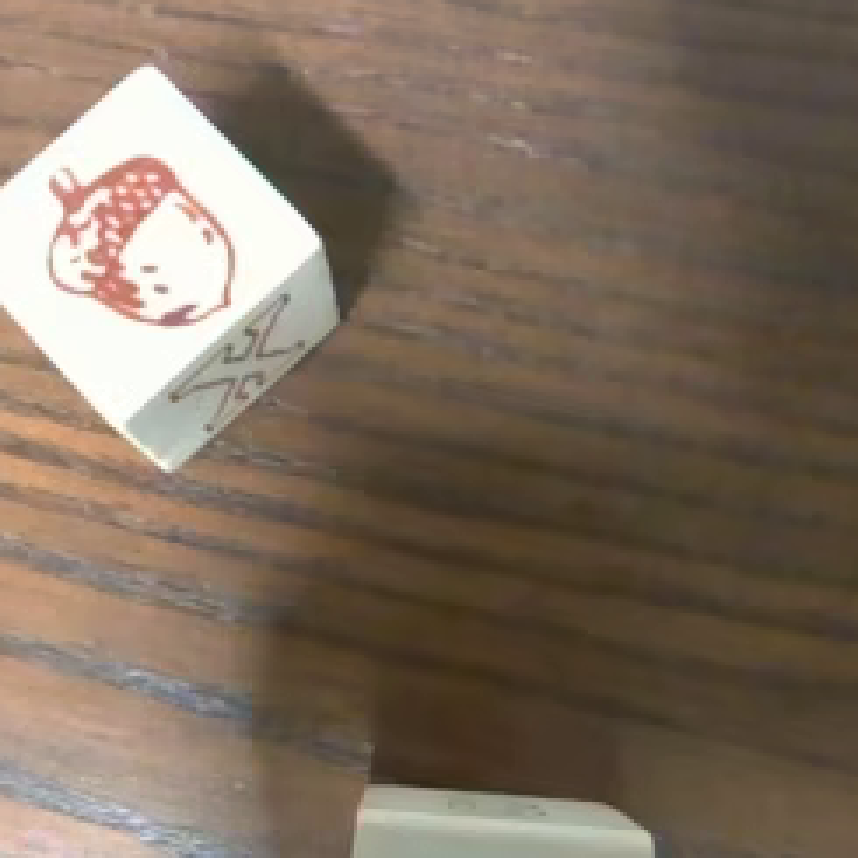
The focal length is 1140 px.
Operator: Width across the small cream-white wooden ladybird cube at x=141, y=250, please.
[a] 3.7 centimetres
[b] 6.4 centimetres
Robot: a
Operator: From where this photo was taken, how far away is the small cream-white wooden ladybird cube at x=141, y=250?
[a] 21.5 centimetres
[b] 37.7 centimetres
[c] 66.2 centimetres
[d] 12.3 centimetres
Robot: d
